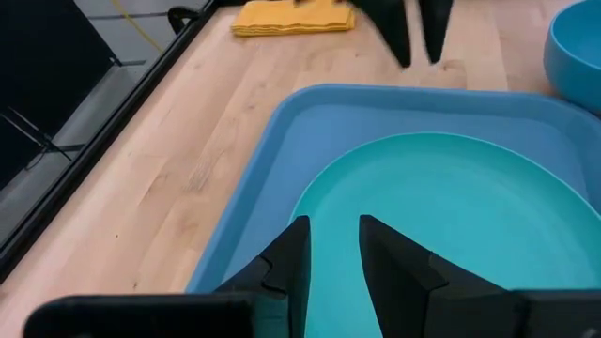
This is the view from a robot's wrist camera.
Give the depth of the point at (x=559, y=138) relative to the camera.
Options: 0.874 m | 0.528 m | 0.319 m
0.319 m
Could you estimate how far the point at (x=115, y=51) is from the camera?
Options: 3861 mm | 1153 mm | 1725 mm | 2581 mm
2581 mm
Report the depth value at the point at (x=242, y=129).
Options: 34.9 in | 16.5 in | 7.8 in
16.5 in
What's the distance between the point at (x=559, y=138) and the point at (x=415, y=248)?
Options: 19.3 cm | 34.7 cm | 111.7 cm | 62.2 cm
34.7 cm
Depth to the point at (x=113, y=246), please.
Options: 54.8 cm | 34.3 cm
34.3 cm
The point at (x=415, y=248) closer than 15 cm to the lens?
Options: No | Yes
Yes
